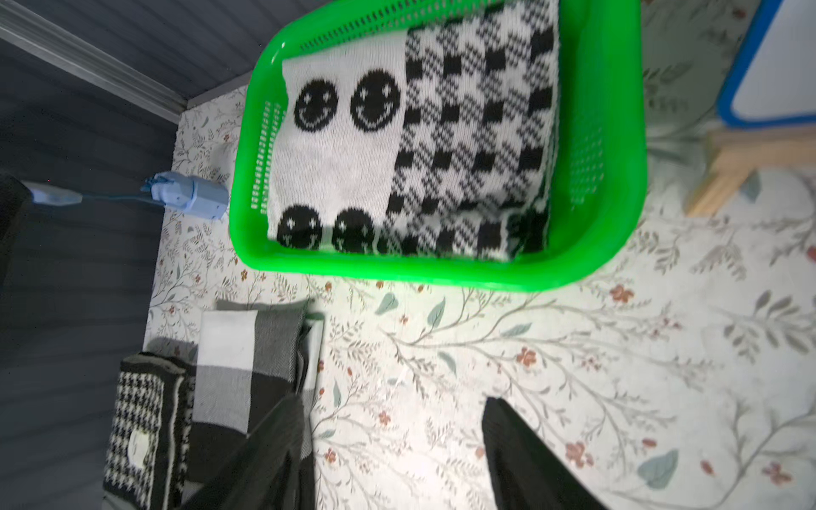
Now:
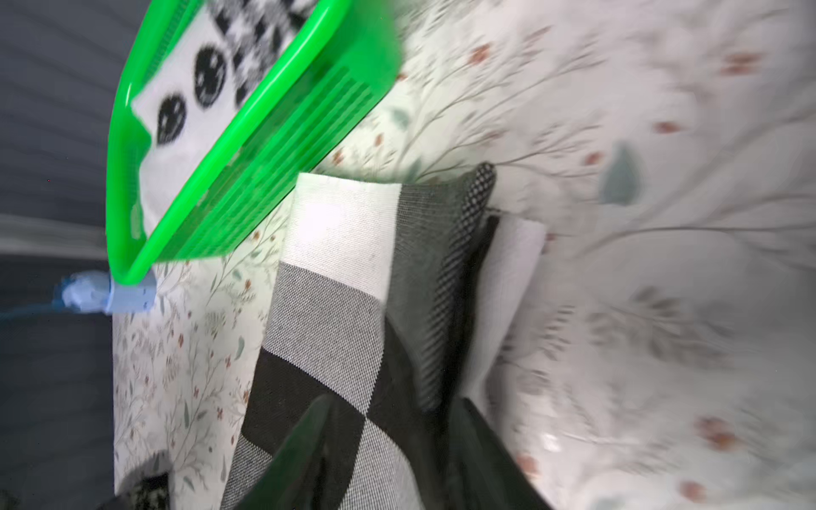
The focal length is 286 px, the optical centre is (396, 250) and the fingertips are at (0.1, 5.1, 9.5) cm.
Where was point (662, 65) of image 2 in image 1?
[736, 433]
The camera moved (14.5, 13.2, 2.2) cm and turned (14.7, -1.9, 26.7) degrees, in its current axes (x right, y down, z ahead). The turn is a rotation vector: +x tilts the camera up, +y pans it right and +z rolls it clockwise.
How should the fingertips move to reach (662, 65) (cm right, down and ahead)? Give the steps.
Match in image 1: (736, 433)
Lens distortion: small, but non-square pixels can throw off triangulation
Estimated depth: about 14.9 cm
Right of the camera: about 13.9 cm
Down from the camera: about -9.0 cm
From the fingertips = (right, down, depth) - fingertips = (13.9, -9.0, 14.9) - (0.1, 5.1, 9.5) = (13.8, -14.1, 5.4) cm
Is that point where the fingertips would close? no
